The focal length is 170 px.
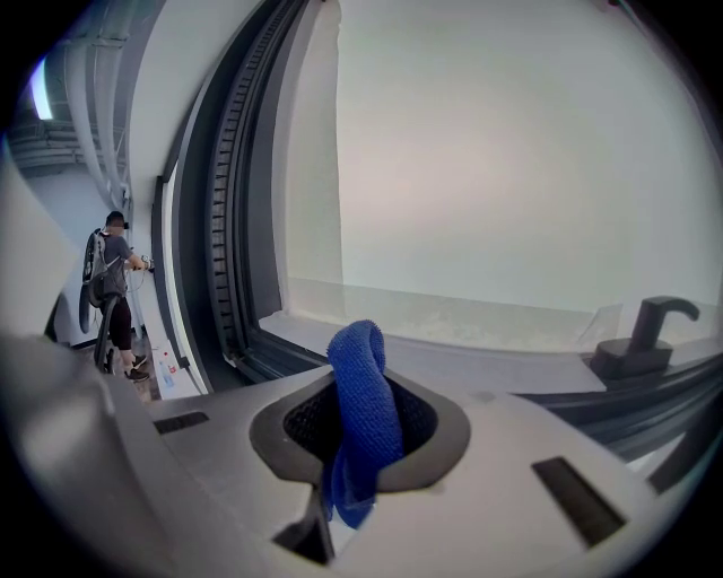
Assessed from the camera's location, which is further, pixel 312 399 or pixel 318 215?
pixel 318 215

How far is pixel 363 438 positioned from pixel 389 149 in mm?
205

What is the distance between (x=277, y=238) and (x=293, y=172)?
8.5cm

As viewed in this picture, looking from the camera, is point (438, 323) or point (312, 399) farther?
point (438, 323)

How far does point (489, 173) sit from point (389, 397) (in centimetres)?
16.6

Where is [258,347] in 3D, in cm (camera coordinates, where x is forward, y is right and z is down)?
(16.2, -11.5, 6.9)

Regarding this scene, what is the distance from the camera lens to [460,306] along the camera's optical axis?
12.8 cm

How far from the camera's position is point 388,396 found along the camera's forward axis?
0.073 m

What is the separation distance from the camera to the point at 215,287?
0.140m

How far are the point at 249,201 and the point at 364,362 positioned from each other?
0.189 m

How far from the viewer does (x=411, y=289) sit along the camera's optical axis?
0.144 metres

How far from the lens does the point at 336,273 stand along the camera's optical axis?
17.4 cm

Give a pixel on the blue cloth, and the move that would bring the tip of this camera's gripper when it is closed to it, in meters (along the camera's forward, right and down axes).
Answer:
(364,425), offset (-0.040, 0.007, 0.013)

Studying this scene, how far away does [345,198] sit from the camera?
15.6 centimetres

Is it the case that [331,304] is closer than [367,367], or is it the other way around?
[367,367]

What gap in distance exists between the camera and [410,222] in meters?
0.135

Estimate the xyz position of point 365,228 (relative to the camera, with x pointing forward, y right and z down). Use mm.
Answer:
(152, 1, -51)

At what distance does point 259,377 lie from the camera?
13.8 cm
